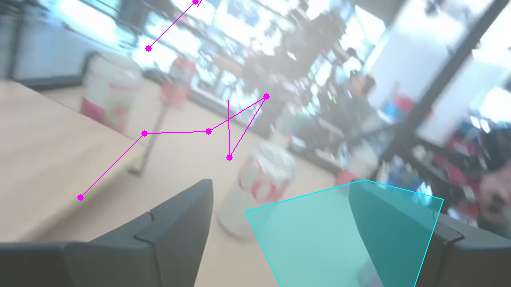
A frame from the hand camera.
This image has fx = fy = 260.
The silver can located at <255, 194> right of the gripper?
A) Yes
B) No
B)
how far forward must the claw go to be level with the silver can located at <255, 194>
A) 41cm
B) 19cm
B)
